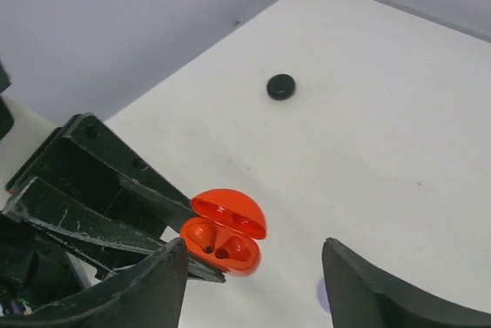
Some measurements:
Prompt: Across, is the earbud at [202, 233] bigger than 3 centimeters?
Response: No

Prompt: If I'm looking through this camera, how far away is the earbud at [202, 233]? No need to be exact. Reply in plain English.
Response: Roughly 19 centimeters from the viewpoint.

